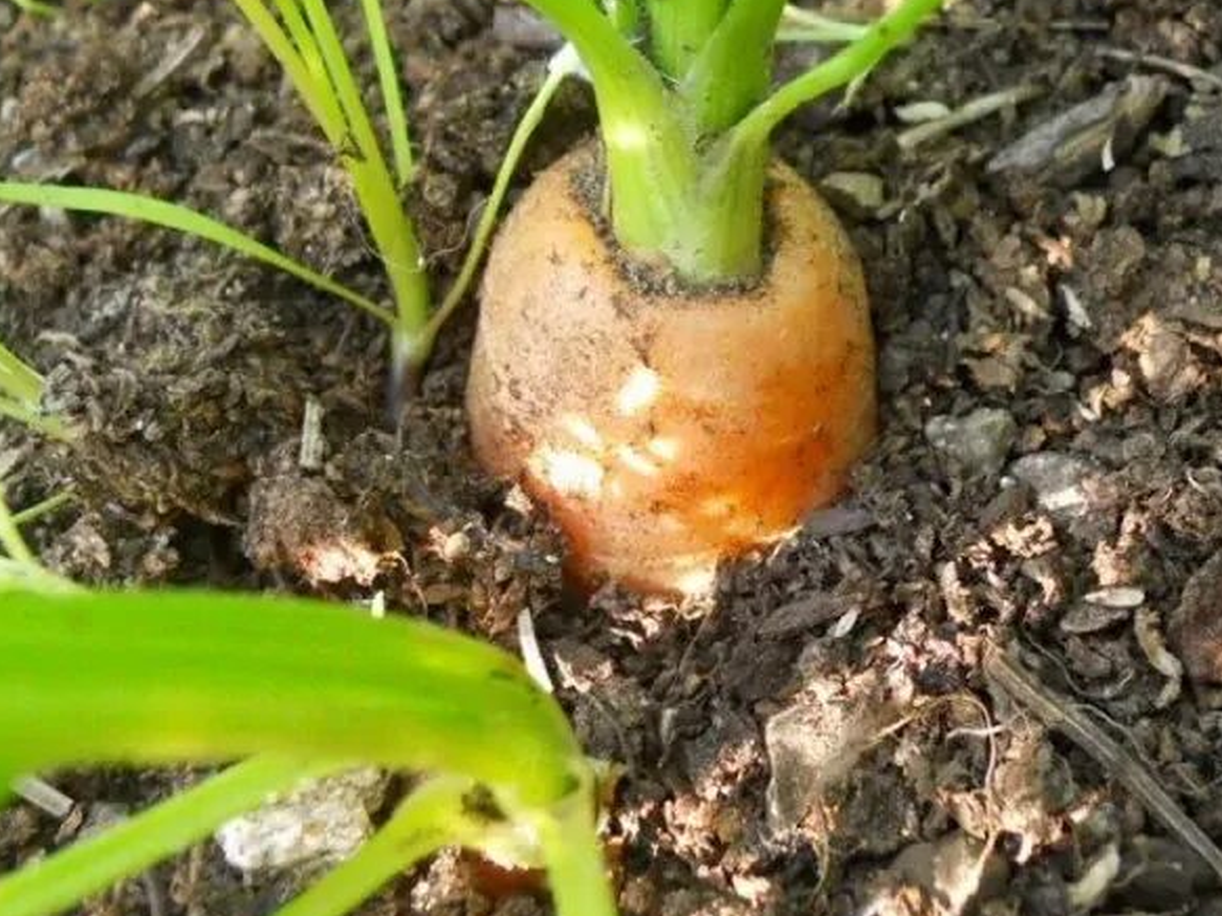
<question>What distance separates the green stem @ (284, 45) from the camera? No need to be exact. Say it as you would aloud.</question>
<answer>twenty-four centimetres</answer>
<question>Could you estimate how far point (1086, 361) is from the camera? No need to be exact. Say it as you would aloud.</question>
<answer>twenty-five centimetres</answer>
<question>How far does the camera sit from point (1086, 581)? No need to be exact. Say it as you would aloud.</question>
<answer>twenty-four centimetres</answer>
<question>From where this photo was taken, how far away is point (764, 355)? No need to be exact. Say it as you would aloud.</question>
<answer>twenty-four centimetres</answer>
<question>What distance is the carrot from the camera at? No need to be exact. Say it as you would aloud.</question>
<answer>twenty-four centimetres</answer>
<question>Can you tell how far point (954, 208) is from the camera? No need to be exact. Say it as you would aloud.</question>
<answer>twenty-seven centimetres</answer>
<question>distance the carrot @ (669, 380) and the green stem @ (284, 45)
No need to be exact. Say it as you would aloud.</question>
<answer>five centimetres</answer>
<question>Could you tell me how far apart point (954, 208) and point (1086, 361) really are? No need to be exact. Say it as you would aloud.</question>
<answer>two centimetres</answer>
